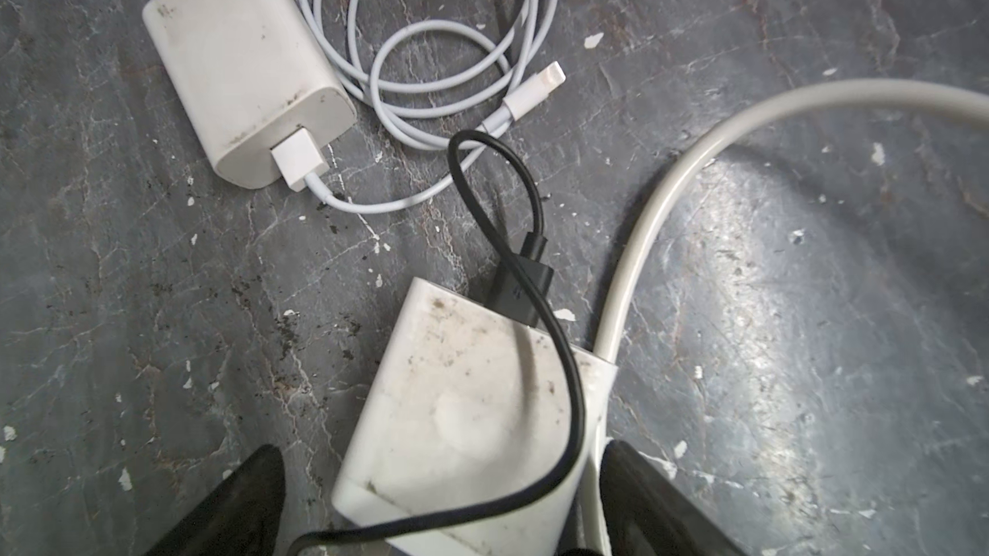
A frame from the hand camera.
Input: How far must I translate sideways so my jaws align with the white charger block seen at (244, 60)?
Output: 5.9 cm to the left
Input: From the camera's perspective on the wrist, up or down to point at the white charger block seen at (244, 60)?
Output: up
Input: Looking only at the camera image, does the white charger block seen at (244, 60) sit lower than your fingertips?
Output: no
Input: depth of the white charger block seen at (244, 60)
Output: around 11.6 cm
